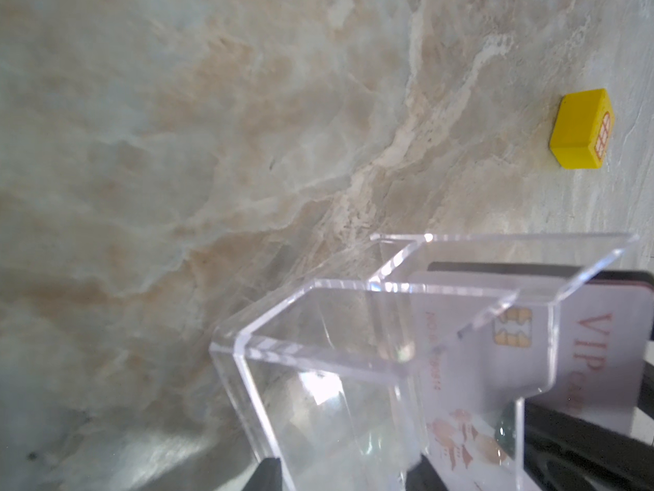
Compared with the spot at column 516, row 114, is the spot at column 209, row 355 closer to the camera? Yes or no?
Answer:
Yes
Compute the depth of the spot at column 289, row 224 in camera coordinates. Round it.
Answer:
9 centimeters
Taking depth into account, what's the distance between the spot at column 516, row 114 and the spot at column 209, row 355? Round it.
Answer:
17 centimeters
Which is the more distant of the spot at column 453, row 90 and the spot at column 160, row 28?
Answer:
The spot at column 453, row 90
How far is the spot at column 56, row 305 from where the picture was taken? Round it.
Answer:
7 centimeters
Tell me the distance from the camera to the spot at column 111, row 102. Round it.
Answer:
7 centimeters
